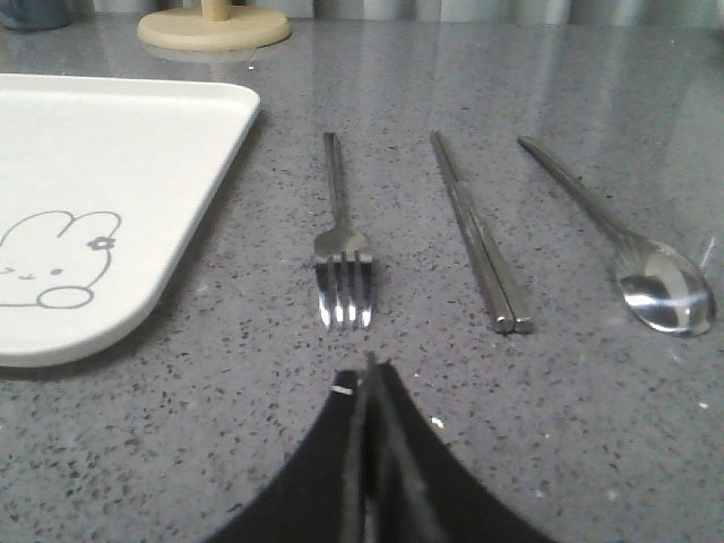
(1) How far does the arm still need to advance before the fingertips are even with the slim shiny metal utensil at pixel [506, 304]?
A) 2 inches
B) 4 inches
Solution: B
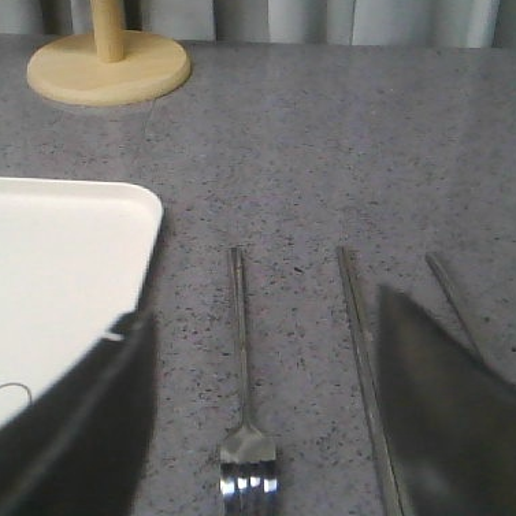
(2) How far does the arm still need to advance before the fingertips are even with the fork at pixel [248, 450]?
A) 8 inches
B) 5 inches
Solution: B
